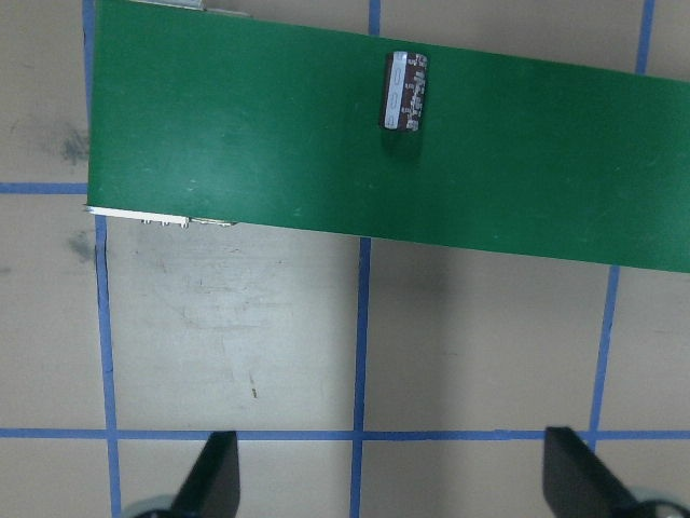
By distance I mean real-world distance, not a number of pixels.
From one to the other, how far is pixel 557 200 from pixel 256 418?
342mm

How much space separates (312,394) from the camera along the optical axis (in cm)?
48.9

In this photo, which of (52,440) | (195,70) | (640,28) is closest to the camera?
(195,70)

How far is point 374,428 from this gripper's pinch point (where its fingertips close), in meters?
0.357

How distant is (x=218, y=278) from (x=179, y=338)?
69 millimetres

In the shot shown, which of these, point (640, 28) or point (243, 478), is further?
point (243, 478)

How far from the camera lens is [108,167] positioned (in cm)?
37.3

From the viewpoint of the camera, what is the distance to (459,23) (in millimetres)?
436

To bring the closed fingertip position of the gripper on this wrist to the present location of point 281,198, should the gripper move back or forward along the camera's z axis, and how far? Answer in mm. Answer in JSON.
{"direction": "forward", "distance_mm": 224}

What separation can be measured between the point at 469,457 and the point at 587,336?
0.170 metres

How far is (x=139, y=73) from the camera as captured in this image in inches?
14.32

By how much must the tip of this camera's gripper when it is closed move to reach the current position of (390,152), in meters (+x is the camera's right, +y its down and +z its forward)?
(0.020, -0.140, 0.225)

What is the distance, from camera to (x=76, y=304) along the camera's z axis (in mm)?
463

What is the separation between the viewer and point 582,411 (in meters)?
0.506

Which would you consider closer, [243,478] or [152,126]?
[152,126]

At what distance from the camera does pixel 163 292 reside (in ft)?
1.525

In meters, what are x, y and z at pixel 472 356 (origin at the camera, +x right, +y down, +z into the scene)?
(0.121, 0.097, 0.490)

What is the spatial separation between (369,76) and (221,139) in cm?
12.1

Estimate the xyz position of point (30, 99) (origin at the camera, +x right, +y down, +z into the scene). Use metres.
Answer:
(-0.276, -0.137, 0.430)

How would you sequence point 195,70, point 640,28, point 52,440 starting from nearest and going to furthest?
point 195,70, point 640,28, point 52,440

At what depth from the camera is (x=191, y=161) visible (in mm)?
376

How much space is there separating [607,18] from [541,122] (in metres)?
0.142

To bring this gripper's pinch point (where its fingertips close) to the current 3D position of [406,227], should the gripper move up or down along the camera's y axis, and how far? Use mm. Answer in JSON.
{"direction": "up", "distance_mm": 83}

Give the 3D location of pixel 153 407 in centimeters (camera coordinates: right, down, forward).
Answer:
(-19.1, 14.5, 48.4)

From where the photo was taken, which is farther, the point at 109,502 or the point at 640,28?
the point at 109,502

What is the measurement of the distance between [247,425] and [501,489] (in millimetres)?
271

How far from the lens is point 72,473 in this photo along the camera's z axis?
492 mm
